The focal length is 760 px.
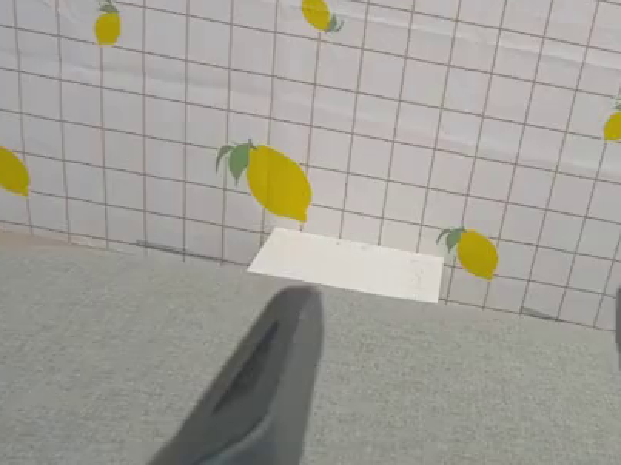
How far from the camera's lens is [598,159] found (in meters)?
0.869

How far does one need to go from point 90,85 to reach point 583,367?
756mm

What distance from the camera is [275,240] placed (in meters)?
0.974

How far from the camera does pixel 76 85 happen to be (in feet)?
3.195

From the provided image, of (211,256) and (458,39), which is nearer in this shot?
(458,39)

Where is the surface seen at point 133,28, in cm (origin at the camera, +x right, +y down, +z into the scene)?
(-20.0, -23.6, 92.8)

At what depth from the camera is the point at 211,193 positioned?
3.280 feet

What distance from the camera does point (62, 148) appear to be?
3.335 feet

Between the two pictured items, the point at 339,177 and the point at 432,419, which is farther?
the point at 339,177

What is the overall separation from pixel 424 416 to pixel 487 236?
0.640 m

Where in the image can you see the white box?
[349, 267]

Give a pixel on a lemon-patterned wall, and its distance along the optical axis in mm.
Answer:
(389, 36), 865 mm

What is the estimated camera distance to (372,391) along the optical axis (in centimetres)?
34.9

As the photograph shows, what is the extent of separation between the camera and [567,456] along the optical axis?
1.018 ft

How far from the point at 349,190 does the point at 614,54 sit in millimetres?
356

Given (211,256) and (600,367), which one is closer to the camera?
(600,367)

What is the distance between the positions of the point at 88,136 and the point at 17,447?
2.424 feet

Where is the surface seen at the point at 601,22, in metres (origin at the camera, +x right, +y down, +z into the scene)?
(0.321, -0.236, 0.806)

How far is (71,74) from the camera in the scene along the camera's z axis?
3.181 feet
